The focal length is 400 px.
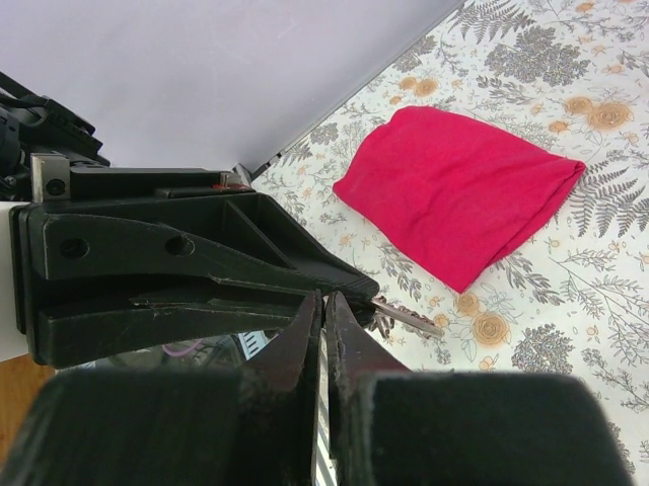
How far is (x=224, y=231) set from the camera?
0.587ft

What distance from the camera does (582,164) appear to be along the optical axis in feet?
1.495

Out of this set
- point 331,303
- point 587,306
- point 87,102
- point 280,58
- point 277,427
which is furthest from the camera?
point 280,58

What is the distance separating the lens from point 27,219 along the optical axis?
0.124 m

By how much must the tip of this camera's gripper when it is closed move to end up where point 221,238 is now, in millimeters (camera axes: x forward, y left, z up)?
(30, 47, 23)

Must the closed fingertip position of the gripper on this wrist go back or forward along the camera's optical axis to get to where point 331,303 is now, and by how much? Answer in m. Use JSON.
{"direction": "back", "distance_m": 0.020}

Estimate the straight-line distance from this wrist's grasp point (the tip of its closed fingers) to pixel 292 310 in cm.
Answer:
2.0

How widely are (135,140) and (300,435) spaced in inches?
30.73

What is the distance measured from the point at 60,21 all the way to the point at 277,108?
1.198ft

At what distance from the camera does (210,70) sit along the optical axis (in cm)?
68.7

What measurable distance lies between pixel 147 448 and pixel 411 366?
19.18 inches

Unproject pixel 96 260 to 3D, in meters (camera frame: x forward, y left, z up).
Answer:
(0.130, 0.076, -0.004)

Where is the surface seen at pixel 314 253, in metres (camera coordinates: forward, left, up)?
(0.180, 0.006, -0.003)

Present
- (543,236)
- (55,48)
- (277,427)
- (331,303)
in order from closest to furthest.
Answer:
1. (277,427)
2. (331,303)
3. (543,236)
4. (55,48)

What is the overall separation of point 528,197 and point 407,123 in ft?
0.743

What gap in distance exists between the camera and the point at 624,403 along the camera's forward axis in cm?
37.2

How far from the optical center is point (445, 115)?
0.594m

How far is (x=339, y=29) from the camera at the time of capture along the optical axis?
726 mm

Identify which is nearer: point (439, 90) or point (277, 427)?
point (277, 427)

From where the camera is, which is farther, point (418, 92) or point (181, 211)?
point (418, 92)

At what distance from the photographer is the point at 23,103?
0.816ft

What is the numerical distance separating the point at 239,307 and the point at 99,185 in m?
0.071

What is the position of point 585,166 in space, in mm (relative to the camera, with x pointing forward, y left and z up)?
(455, -298, 94)

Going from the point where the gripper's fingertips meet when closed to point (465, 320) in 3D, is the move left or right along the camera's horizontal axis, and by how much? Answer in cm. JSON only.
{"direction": "right", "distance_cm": 16.7}

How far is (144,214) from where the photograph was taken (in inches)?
5.80

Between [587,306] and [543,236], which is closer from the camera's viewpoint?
[587,306]

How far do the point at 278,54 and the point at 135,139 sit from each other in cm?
30.2
